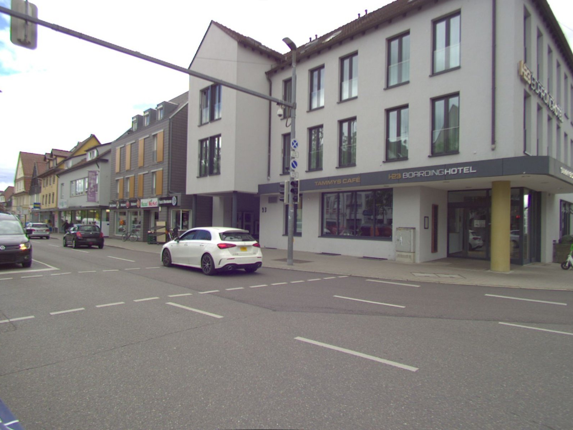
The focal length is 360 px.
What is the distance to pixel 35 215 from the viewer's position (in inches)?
2312

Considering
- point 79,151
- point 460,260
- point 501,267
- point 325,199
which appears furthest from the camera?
point 79,151

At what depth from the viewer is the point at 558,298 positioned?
29.9 ft

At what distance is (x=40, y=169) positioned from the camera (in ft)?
194

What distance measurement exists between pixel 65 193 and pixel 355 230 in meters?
42.9

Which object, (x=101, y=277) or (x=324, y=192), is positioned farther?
(x=324, y=192)

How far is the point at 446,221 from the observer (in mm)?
16909

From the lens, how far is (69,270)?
1150 cm

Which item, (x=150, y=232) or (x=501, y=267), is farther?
(x=150, y=232)

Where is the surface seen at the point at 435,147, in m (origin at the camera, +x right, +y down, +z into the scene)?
(6.11, -2.72, 15.09)

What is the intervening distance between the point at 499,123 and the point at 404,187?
4021mm

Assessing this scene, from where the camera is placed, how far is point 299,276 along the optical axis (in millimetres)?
11565

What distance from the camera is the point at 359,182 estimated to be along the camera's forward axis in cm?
1599

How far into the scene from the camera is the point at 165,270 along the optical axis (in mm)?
12280

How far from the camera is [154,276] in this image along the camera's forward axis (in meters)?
10.6

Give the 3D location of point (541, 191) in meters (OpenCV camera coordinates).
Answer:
(11.10, -1.00, 16.29)

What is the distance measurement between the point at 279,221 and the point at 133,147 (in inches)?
651

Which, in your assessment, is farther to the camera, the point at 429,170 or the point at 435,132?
the point at 435,132

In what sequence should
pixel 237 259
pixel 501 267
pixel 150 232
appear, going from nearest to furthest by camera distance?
pixel 237 259, pixel 501 267, pixel 150 232

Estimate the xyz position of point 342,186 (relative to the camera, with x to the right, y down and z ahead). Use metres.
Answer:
(2.55, -1.29, 16.73)

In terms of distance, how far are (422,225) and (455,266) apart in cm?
199

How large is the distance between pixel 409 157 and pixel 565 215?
39.0ft

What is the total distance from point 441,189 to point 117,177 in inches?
1091
